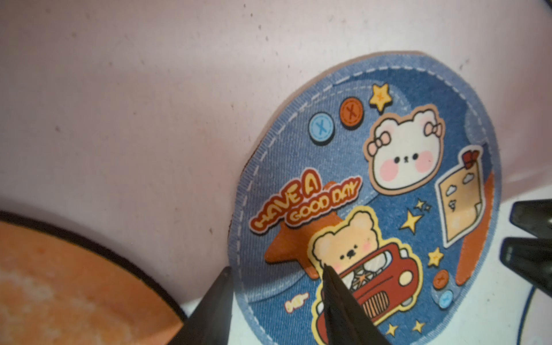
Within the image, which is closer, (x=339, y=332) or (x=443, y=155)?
(x=339, y=332)

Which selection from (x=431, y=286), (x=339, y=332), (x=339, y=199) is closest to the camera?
(x=339, y=332)

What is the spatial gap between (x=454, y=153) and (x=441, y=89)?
3.8 cm

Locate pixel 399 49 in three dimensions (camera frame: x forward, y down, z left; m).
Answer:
(0.097, -0.057, -0.062)

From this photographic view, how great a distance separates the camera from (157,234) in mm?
86

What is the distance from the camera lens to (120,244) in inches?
3.28

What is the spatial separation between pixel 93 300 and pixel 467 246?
8.51 inches

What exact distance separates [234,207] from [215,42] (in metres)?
0.067

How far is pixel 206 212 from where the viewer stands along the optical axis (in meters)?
0.089

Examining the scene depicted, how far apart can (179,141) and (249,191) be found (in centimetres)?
3.7

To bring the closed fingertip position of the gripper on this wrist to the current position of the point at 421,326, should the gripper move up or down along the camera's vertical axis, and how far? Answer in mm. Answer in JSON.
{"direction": "down", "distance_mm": 53}

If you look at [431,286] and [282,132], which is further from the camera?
[431,286]

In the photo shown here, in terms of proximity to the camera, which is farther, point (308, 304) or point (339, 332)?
point (308, 304)

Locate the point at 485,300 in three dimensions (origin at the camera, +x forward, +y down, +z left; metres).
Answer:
(0.151, 0.096, -0.165)

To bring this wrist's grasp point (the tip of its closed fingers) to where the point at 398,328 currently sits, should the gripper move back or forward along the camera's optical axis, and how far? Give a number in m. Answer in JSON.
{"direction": "forward", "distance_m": 0.035}

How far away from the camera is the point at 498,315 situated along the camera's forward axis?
159 millimetres

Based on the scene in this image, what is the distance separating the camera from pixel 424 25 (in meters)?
0.098

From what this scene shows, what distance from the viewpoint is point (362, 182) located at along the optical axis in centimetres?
10.5

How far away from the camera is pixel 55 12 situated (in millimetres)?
66

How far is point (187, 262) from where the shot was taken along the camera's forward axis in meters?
0.091

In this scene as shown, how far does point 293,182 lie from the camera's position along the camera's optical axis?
0.314 ft

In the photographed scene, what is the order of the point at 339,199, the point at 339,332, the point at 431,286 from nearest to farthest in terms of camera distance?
1. the point at 339,332
2. the point at 339,199
3. the point at 431,286

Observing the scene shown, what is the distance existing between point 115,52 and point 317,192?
0.100 m

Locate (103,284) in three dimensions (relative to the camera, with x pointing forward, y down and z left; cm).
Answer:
(8.0, 4.4, 7.1)

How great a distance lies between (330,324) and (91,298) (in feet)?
0.333

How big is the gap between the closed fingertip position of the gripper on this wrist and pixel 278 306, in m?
0.023

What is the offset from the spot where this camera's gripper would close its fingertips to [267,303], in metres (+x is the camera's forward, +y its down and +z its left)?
(0.009, 0.017, 0.005)
